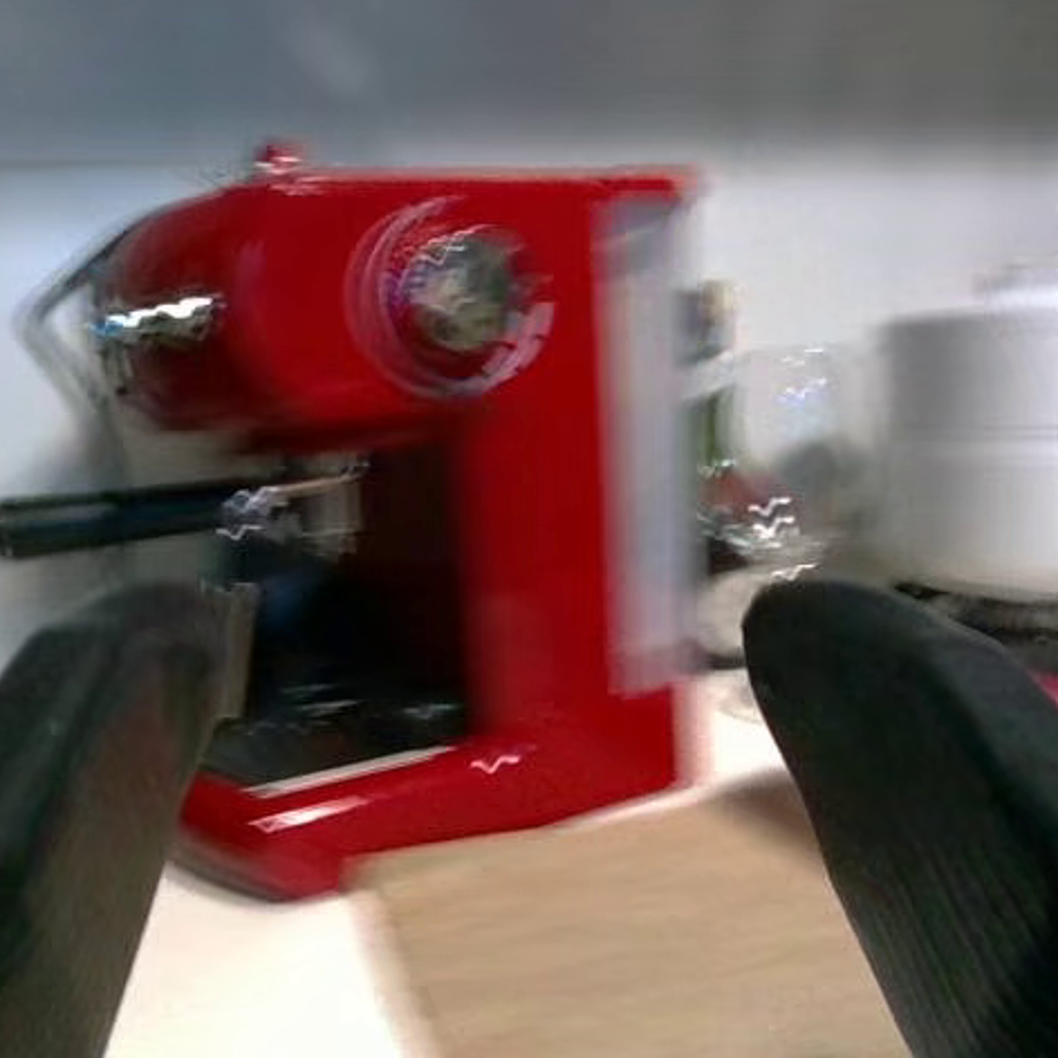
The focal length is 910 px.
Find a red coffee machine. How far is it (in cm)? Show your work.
Location: (438, 353)
Opposite edges: (341, 171), (341, 879)
Apparent size = 879 - 171 = 708 px
Physical size ≈ 27.2 cm
Distance = focal length × physical size / apparent size = 910 × 27.2 / 708 = 35.0 cm
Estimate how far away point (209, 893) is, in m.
0.371
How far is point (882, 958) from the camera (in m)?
0.077
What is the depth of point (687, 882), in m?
0.350
